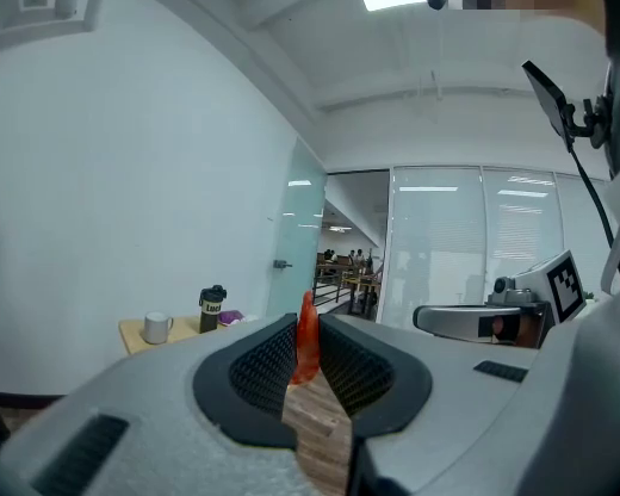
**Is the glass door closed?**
No, it is open.

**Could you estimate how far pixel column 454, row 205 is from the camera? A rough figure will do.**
roughly 165 centimetres

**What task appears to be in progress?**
A gripper appears to be grasping or carrying a small reddish-orange object.

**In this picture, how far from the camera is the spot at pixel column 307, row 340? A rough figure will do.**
roughly 10 centimetres

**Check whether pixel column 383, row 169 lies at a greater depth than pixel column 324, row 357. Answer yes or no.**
yes

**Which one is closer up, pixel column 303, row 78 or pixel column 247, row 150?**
pixel column 247, row 150

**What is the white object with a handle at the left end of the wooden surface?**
It is a mug.

